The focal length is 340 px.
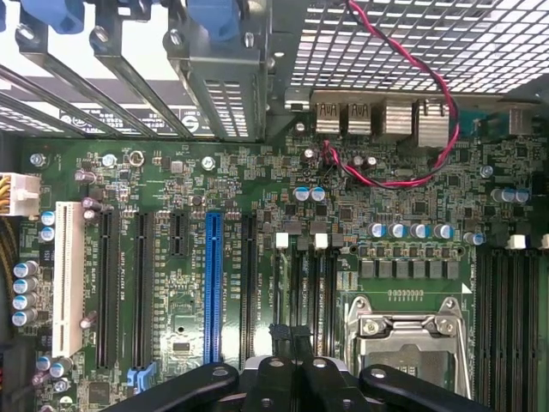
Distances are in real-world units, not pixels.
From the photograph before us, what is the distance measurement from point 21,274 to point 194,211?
0.334 ft

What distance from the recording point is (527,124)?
0.605 feet

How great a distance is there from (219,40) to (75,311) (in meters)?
0.17

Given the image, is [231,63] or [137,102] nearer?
[231,63]

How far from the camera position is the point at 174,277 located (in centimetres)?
20.0

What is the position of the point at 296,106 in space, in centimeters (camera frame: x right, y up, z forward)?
(1.2, 5.4, 17.7)

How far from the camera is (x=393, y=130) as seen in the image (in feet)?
0.58

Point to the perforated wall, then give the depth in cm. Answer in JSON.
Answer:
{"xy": [412, 39], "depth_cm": 11.8}

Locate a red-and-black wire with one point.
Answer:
(443, 84)

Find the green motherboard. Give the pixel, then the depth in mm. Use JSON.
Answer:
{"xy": [256, 171], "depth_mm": 202}

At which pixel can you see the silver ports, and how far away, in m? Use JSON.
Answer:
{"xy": [396, 120], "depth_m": 0.177}

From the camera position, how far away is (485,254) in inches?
7.98

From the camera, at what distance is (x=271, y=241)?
7.92 inches

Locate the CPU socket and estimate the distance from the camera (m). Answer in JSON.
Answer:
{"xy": [403, 330], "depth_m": 0.198}

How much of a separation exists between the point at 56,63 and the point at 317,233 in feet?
0.48

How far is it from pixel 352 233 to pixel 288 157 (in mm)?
60

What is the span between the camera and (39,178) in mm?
196

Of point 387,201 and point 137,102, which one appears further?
point 387,201

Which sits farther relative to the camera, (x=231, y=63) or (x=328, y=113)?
(x=328, y=113)

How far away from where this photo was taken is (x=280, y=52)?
0.426ft

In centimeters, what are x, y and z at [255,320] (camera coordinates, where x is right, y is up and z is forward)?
(-1.1, -6.6, 20.1)

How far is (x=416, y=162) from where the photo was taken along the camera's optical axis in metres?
0.21
